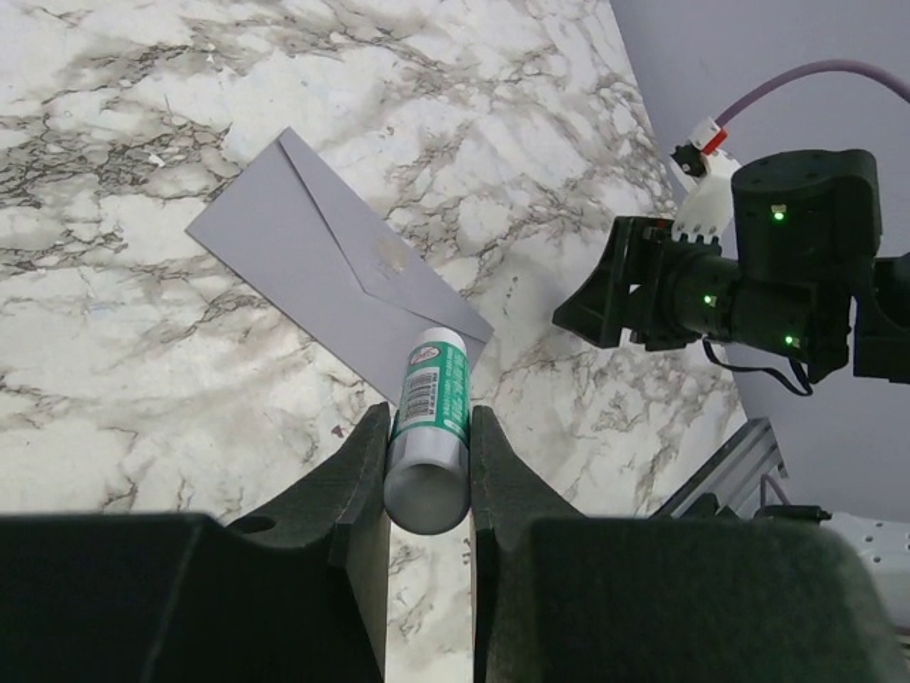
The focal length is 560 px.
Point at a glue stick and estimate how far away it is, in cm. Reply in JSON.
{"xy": [421, 466], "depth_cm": 10.6}
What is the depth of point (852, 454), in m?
0.728
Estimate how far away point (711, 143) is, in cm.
39.9
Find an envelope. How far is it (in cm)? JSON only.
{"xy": [289, 226], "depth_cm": 37.0}
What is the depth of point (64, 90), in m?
0.302
